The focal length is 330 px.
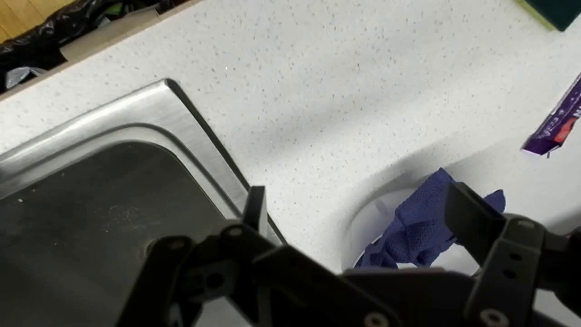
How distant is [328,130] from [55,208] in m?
0.335

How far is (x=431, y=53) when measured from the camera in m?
0.367

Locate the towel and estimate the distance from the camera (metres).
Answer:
[419, 223], 0.381 metres

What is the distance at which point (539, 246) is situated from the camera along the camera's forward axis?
10.6 centimetres

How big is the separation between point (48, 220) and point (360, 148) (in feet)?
1.284

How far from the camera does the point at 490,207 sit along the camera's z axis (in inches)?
5.22

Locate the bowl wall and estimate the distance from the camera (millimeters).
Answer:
(374, 210), 457 millimeters

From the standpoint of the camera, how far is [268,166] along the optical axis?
407 millimetres

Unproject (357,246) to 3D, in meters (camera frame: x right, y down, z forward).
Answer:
(0.088, 0.112, 0.450)

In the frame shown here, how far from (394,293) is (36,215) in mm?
452

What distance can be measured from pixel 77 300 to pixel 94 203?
8.01 inches

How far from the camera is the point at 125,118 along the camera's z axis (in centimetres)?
33.8

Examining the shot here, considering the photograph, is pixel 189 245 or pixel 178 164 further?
pixel 178 164

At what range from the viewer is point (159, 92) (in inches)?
12.87

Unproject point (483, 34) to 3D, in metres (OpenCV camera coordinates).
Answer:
(0.210, -0.142, 0.367)

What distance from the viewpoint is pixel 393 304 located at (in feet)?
0.280

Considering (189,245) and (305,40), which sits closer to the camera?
(189,245)

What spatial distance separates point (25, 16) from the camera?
3.211ft
